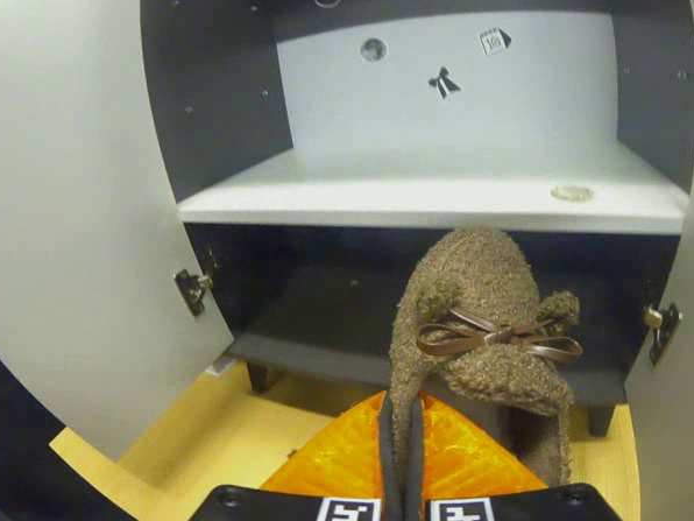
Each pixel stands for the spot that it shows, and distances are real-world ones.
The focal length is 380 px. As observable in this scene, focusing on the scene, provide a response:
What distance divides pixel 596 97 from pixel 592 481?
1.761ft

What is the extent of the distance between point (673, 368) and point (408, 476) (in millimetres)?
235

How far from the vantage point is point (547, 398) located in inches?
4.65

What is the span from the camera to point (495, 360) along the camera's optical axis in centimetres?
12.8

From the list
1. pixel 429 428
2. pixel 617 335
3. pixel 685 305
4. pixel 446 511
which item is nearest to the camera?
pixel 446 511

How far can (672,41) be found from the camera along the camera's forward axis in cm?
15.7

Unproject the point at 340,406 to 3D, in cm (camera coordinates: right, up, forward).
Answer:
(-1.4, -22.0, 46.3)

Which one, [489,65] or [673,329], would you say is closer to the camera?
[673,329]

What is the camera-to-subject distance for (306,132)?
1.816 ft

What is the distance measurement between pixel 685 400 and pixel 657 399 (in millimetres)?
44

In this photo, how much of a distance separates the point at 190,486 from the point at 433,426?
42.7cm

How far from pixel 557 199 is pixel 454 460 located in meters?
0.222

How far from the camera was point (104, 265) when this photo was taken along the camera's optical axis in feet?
0.942

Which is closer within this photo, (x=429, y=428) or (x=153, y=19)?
(x=429, y=428)

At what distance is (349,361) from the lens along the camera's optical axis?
386 mm

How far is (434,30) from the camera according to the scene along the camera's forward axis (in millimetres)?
396

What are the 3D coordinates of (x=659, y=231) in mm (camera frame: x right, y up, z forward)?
(215, 20, 190)

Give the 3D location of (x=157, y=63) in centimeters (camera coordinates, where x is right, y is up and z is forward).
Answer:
(-20.7, 22.3, 29.8)

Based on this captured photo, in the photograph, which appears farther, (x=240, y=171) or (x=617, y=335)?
(x=240, y=171)

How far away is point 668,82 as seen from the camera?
0.189m

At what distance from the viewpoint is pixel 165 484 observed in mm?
360

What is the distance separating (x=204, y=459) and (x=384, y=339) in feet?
1.008

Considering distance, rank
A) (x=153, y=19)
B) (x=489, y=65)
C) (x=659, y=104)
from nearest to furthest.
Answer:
(x=659, y=104), (x=153, y=19), (x=489, y=65)
